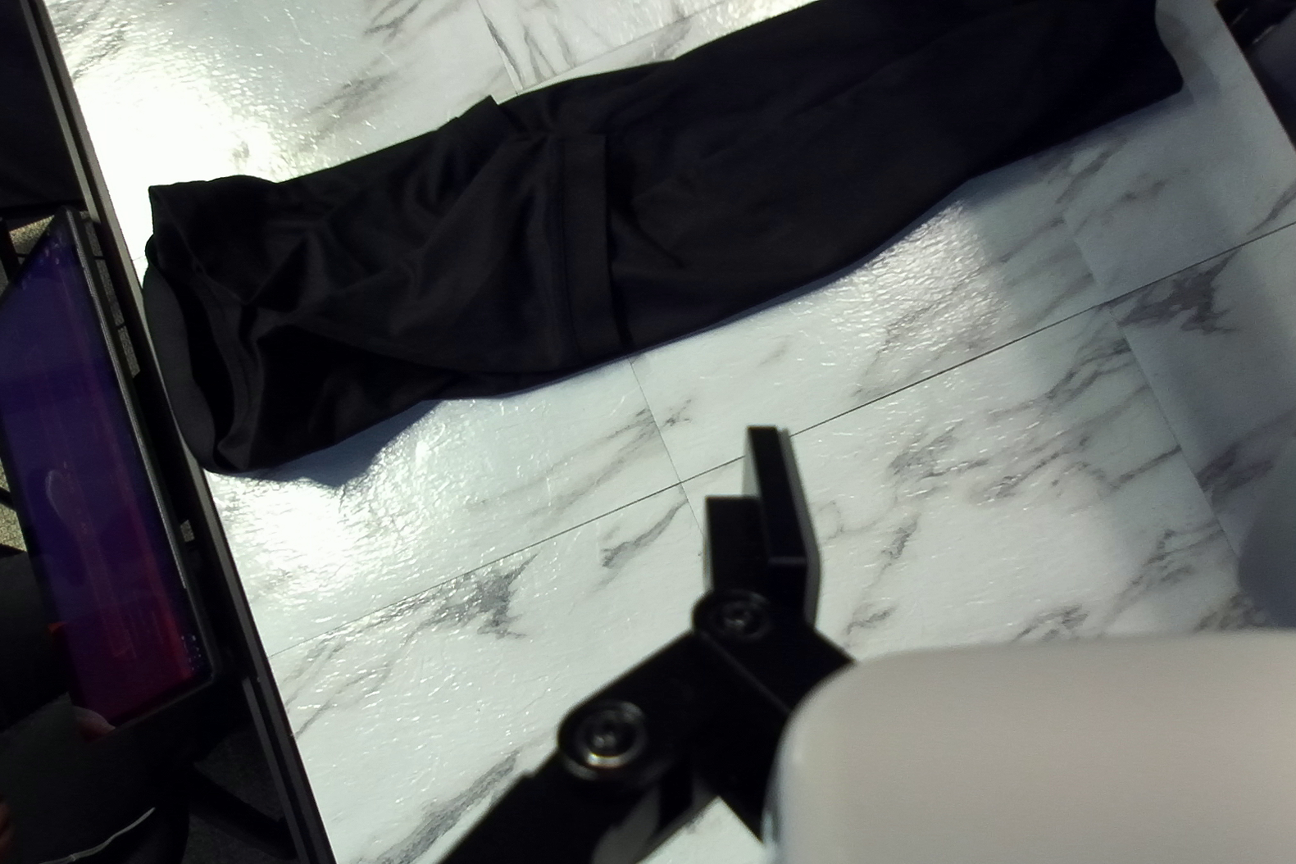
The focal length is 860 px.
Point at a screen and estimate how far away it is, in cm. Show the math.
Pixel: (92, 475)
Endpoints: (23, 266), (149, 711)
Size in the image = sqrt((149 - 23)^2 + (711 - 266)^2) = 462 px
Physical size ≈ 35.5 cm
Depth = focal length * physical size / size in the image = 860 * 35.5 / 462 = 66.1 cm
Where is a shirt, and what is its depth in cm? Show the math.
Pixel: (721, 197)
Endpoints: (174, 338), (1171, 57)
Size in the image = sqrt((1171 - 174)^2 + (338 - 57)^2) = 1036 px
Physical size ≈ 69.4 cm
Depth = focal length * physical size / size in the image = 860 * 69.4 / 1036 = 57.6 cm
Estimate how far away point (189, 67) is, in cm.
64.5
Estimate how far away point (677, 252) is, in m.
0.586
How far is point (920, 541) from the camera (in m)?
0.563
